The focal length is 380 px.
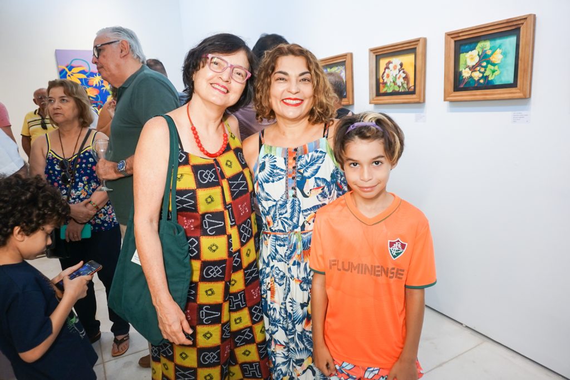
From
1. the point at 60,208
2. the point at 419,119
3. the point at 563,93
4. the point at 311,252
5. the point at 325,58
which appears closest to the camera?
the point at 311,252

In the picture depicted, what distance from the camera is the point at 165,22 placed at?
19.8 ft

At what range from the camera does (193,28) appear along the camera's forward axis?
594 centimetres

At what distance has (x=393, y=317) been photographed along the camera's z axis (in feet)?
4.35

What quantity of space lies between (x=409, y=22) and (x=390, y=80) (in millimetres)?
425

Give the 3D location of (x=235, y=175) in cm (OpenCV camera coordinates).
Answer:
(-19, -6, 148)

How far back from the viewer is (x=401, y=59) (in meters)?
2.83

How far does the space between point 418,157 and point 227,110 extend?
1.78 m

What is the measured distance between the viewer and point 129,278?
1.42 meters

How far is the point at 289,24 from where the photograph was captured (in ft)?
13.4

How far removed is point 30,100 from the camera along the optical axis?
16.8 feet

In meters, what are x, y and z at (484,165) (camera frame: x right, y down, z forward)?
(1.29, -0.16, 2.45)

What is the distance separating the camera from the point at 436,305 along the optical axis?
9.91 ft

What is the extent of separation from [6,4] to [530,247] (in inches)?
249

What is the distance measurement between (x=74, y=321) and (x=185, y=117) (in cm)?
113

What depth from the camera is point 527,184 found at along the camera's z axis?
2240 mm

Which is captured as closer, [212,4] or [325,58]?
[325,58]

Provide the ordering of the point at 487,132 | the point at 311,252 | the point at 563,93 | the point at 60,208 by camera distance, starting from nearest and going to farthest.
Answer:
the point at 311,252
the point at 60,208
the point at 563,93
the point at 487,132

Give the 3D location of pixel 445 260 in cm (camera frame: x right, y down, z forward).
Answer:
(120, 52, 283)

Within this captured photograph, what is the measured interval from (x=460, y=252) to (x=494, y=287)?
0.31 m

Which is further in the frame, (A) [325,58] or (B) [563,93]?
(A) [325,58]

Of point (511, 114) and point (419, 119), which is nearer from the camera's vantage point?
point (511, 114)

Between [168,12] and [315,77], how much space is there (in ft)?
17.8
